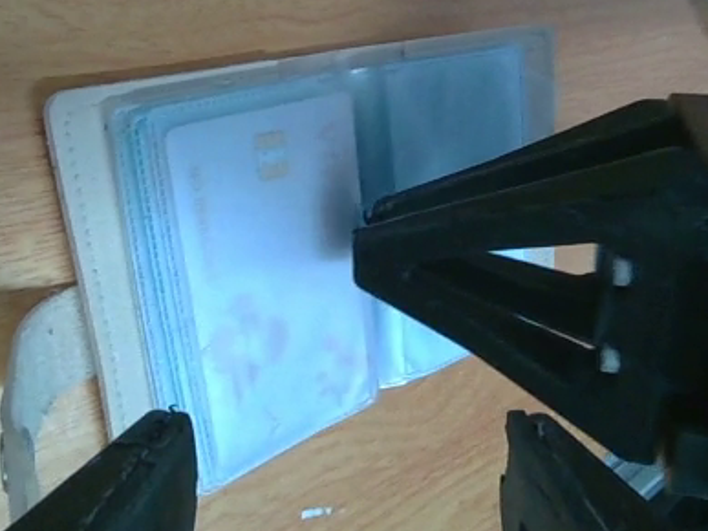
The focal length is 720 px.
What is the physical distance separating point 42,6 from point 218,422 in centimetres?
10.2

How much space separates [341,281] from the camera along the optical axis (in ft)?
0.644

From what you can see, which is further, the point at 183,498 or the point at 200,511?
the point at 200,511

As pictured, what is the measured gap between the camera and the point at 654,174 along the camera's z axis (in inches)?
5.45

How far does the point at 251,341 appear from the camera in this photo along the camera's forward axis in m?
0.179

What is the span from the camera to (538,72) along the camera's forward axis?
235 mm

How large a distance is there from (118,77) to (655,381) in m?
0.129

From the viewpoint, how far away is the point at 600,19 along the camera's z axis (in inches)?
10.90

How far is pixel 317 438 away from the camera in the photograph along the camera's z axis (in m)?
0.217

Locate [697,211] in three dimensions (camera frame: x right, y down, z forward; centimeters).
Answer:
(6.3, -1.0, 13.2)

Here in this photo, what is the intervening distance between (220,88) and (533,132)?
11.8 cm

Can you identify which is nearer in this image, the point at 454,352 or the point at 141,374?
the point at 141,374

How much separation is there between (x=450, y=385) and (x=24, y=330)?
15.2 cm

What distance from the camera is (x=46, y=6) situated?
5.44 inches

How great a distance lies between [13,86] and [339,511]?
0.157 m

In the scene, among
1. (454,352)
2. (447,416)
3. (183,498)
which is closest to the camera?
(183,498)

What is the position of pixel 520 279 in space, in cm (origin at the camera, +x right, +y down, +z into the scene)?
(4.3, 0.3, 18.6)

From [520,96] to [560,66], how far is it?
0.047 metres

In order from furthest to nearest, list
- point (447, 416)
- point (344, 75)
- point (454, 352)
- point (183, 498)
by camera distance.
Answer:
point (447, 416), point (454, 352), point (344, 75), point (183, 498)

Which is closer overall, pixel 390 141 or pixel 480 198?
pixel 480 198

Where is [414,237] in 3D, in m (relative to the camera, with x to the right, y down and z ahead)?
(0.014, -0.007, 0.168)

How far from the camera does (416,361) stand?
22.5cm

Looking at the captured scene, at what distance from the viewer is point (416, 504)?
0.257m
